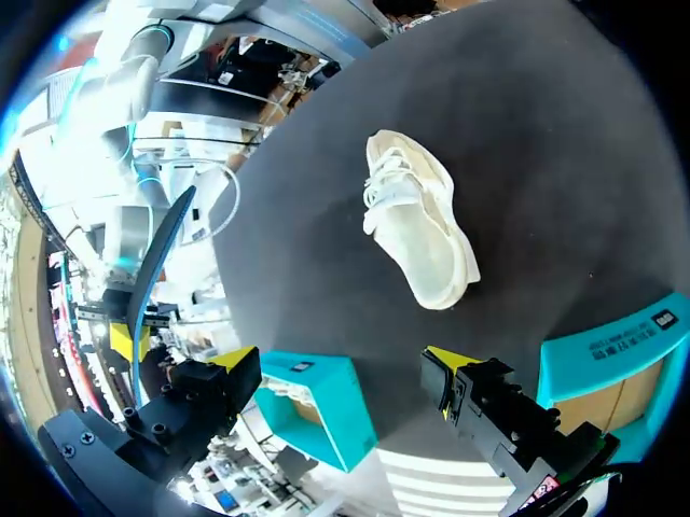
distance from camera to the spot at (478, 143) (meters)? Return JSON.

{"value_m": 0.271}

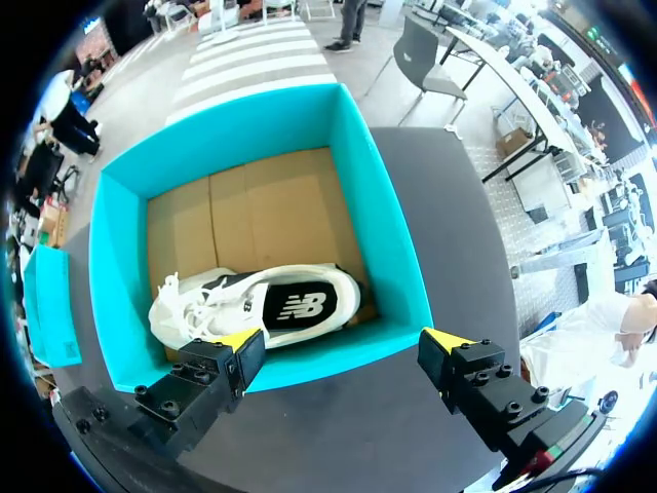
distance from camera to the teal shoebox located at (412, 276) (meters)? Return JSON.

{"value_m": 0.181}

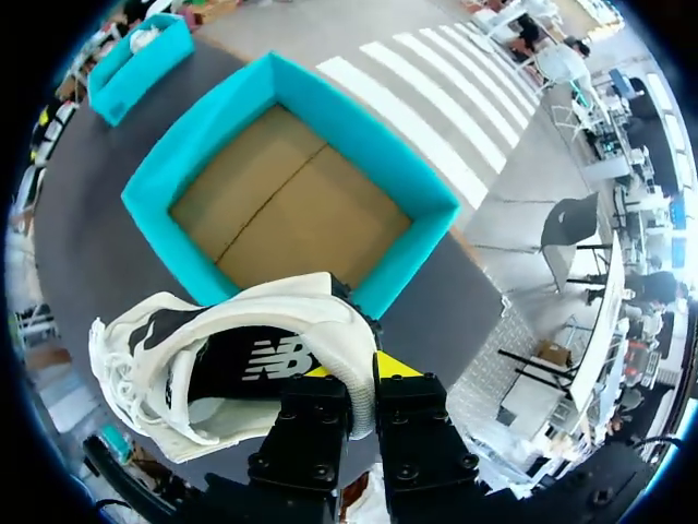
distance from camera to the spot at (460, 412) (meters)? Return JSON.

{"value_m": 1.379}

